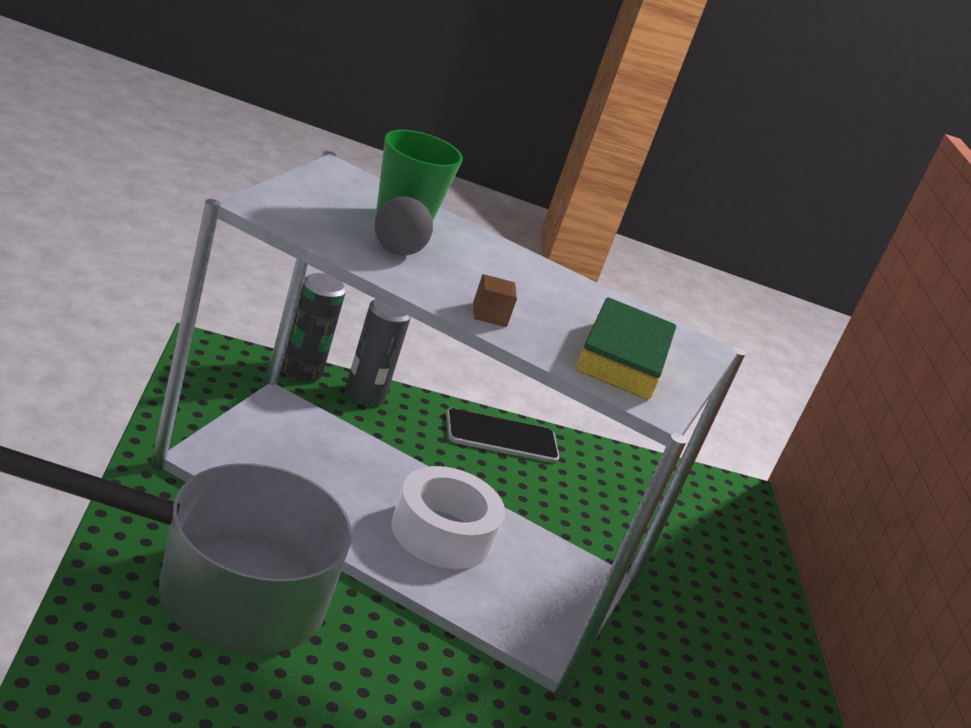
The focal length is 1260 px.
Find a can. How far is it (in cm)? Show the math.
Location: (313, 327)
Edge pixels: (293, 322), (334, 333)
Span in the image = sqrt((334 - 293)^2 + (333 - 322)^2) = 42 px
True span: about 5.1 cm
Depth = focal length * true span / span in the image = 1260 * 5.1 / 42 = 153.0 cm
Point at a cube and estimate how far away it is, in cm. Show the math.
Location: (494, 300)
Edge pixels: (489, 321), (500, 278)
Span in the image = sqrt((500 - 489)^2 + (321 - 278)^2) = 44 px
True span: about 4.1 cm
Depth = focal length * true span / span in the image = 1260 * 4.1 / 44 = 117.4 cm
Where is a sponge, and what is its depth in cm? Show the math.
Location: (626, 348)
Edge pixels: (589, 333), (665, 363)
Span in the image = sqrt((665 - 589)^2 + (363 - 333)^2) = 82 px
True span: about 7.3 cm
Depth = focal length * true span / span in the image = 1260 * 7.3 / 82 = 112.2 cm
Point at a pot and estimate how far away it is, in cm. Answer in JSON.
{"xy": [238, 537], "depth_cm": 130.3}
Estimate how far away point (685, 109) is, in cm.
411.4
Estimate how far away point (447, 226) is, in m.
1.328
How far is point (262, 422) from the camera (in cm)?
146.9
